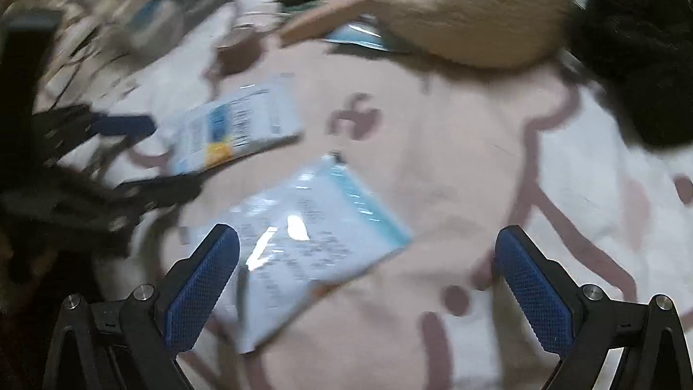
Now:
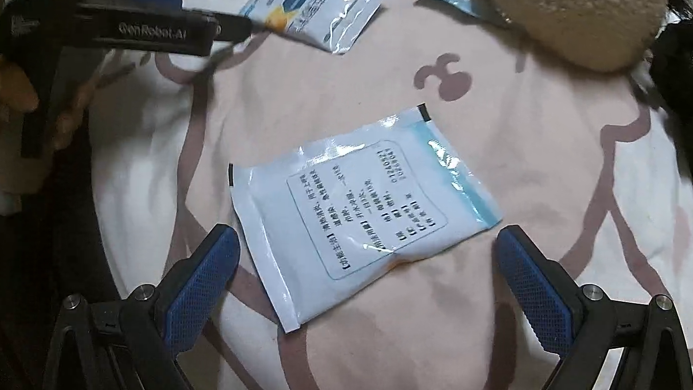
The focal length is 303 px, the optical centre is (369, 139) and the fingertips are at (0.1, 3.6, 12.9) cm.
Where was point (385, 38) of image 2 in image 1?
[300, 94]
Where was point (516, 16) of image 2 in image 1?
[415, 40]
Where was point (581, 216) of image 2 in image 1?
[500, 219]
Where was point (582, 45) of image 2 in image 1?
[485, 48]
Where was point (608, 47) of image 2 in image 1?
[514, 42]
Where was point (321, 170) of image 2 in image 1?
[253, 222]
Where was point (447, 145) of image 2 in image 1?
[358, 181]
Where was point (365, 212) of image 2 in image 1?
[290, 251]
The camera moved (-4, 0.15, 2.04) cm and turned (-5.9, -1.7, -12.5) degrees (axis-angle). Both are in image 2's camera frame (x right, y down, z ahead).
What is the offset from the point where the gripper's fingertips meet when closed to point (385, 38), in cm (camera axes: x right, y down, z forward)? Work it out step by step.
Match in image 1: (300, 94)
Lens distortion: small
With the camera's turn undone = (300, 94) rotated by (5.9, 1.7, 12.5) degrees = (323, 49)
Disparity in x = 323 - 385 = -62 px
Pixels from centre = 323 - 369 = -46 px
Depth = (focal length * move right - pixels from centre * move ahead) / disparity = (303 * (-4) - (-46) * 2.04) / (-62) = (-1212 - (-93.84)) / (-62) = -1118.16 / (-62) = 18.0 cm
Right of the camera ~ 1.0 cm
Down from the camera ~ -6.3 cm
From the fingertips = (right, down, depth) - fingertips = (1.0, -6.3, 18.0) - (0.1, 3.6, 12.9) = (0.9, -9.9, 5.1) cm
Would closing now pinch that exact spot? no
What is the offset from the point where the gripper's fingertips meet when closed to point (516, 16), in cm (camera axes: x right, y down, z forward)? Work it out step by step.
Match in image 1: (415, 40)
Lens distortion: too large to triangulate
Depth ~ 16.2 cm
Right of the camera ~ 9.2 cm
Down from the camera ~ -7.7 cm
From the fingertips = (right, down, depth) - fingertips = (9.2, -7.7, 16.2) - (0.1, 3.6, 12.9) = (9.1, -11.3, 3.3) cm
Would closing now pinch that exact spot? no
